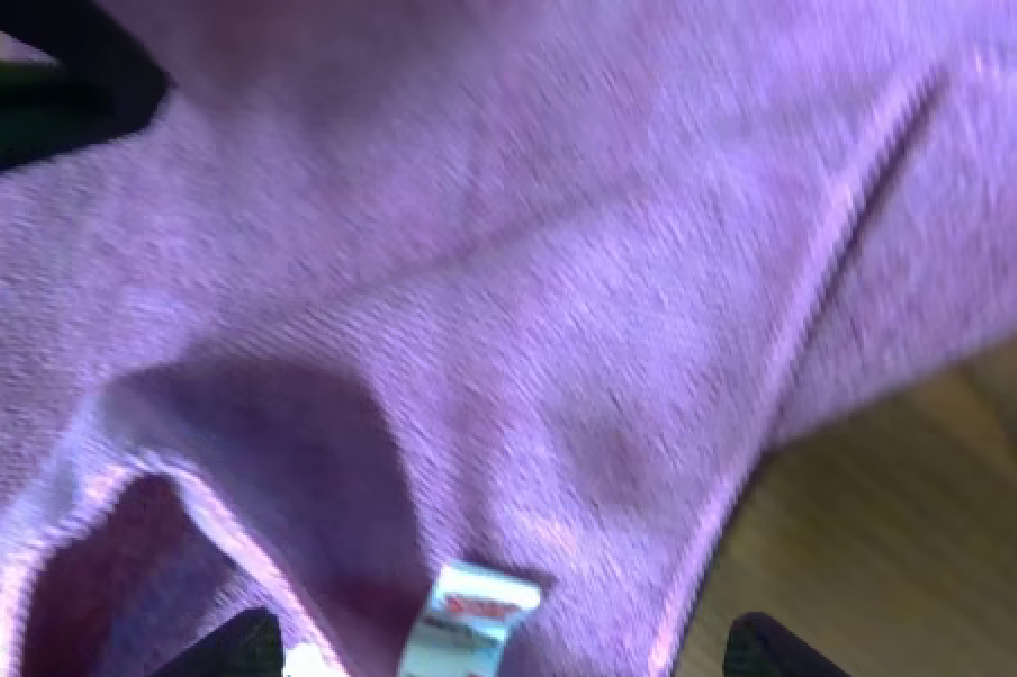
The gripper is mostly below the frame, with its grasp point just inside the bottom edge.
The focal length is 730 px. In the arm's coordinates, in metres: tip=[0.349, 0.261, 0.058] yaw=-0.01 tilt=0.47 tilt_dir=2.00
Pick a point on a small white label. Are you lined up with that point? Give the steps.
Small white label: pixel (482, 603)
Where the gripper would land: (561, 560)
Error right in the image ≈ -0.017 m
Error up in the image ≈ -0.010 m
Image right, in the arm's axes = (cos(yaw), sin(yaw)) = (cos(-0.01), sin(-0.01)) = (1.000, -0.010)
Image up, in the arm's axes = (-sin(yaw), cos(yaw)) = (0.010, 1.000)
Move = error right × image right + error up × image up = -0.017 × (1.000, -0.010) + (-0.010) × (0.010, 1.000) = (-0.017, -0.010) m
Goal = tip + move = (0.349, 0.261) + (-0.017, -0.010) = (0.332, 0.251) m
Distance to move = √((-0.017)² + (-0.010)²) = 0.01972 m
Lined up (within 0.02 m)? 0.01972 < 0.02, so yes
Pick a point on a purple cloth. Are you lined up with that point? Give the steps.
Purple cloth: pixel (500, 250)
Where the gripper would land: (561, 560)
Error right in the image ≈ -0.013 m
Error up in the image ≈ 0.067 m
Image right, in the arm's axes = (cos(yaw), sin(yaw)) = (cos(-0.01), sin(-0.01)) = (1.000, -0.010)
Image up, in the arm's axes = (-sin(yaw), cos(yaw)) = (0.010, 1.000)
Move = error right × image right + error up × image up = -0.013 × (1.000, -0.010) + 0.067 × (0.010, 1.000) = (-0.012, 0.067) m
Goal = tip + move = (0.349, 0.261) + (-0.012, 0.067) = (0.337, 0.328) m
Distance to move = √((-0.012)² + 0.067²) = 0.068 m
Lined up (within 0.02 m)? 0.068 ≥ 0.02, so no
